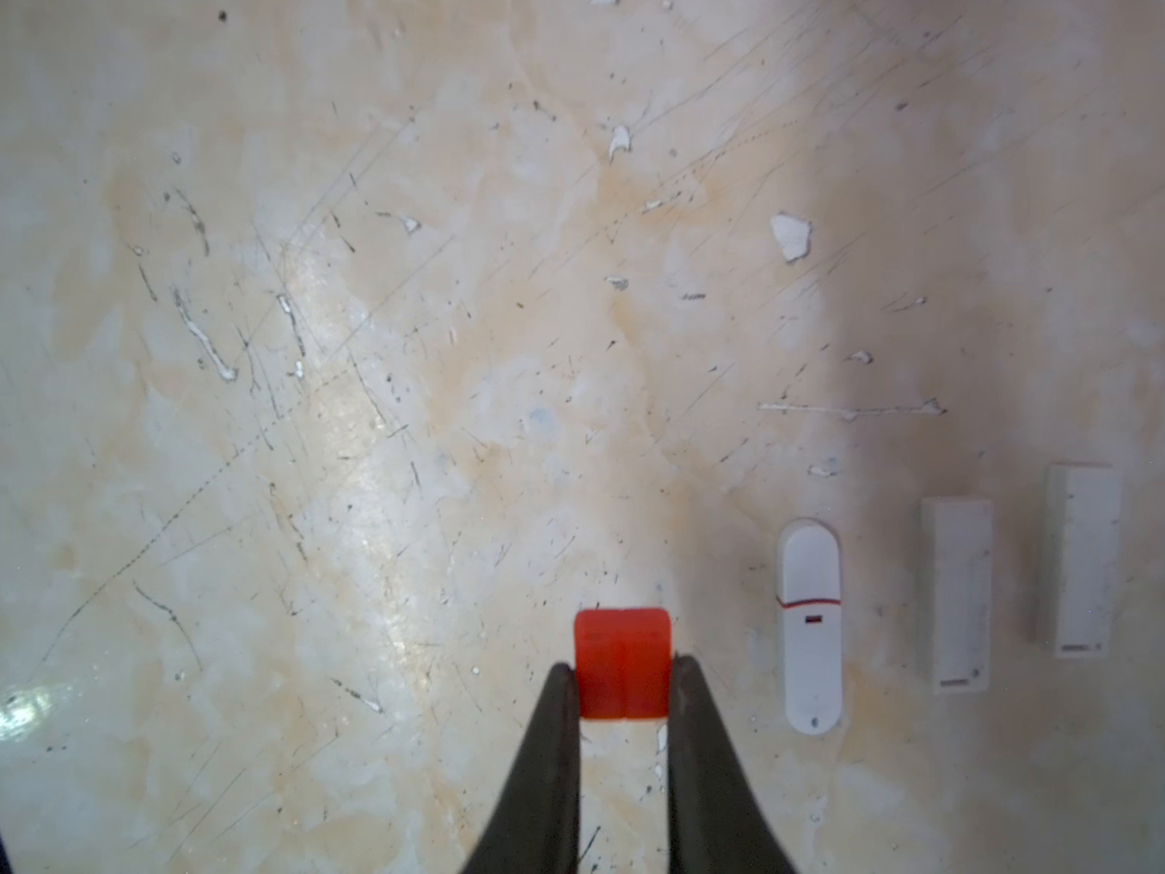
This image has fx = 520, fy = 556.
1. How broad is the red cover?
1.7cm wide.
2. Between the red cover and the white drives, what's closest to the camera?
The red cover is nearer the lens.
